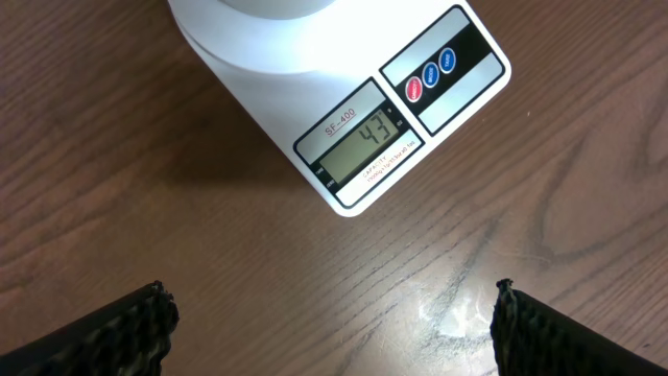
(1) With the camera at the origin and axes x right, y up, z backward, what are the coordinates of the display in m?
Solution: 0.026, 0.037, -0.217
